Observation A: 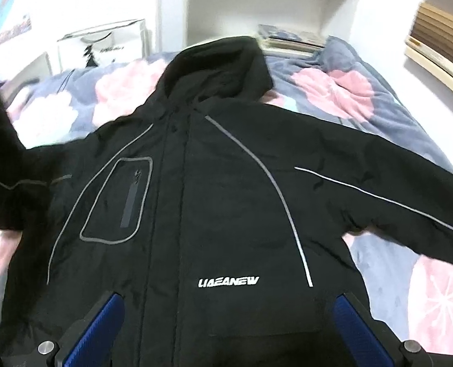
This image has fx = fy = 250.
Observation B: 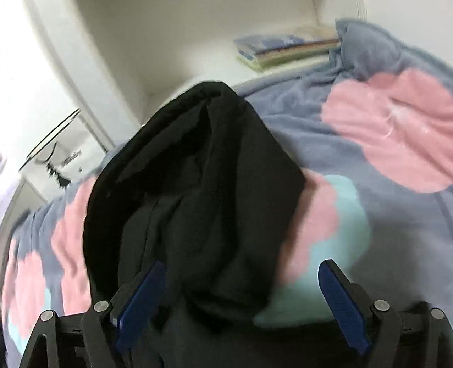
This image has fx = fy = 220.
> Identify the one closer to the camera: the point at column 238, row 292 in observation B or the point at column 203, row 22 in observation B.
It's the point at column 238, row 292 in observation B.
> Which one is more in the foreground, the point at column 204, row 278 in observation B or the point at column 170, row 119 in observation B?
Pretty sure it's the point at column 204, row 278 in observation B.
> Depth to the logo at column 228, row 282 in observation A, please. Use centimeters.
The camera is 28.8 cm from the logo at column 228, row 282 in observation A.
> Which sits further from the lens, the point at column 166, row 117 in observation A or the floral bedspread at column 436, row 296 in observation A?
The point at column 166, row 117 in observation A, it's more distant.
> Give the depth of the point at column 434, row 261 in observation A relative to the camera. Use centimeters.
I'd say 32.1 cm.
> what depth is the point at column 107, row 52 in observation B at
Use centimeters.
It's roughly 34.9 cm from the lens.
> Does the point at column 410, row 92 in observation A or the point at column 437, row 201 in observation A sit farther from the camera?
That would be the point at column 410, row 92 in observation A.
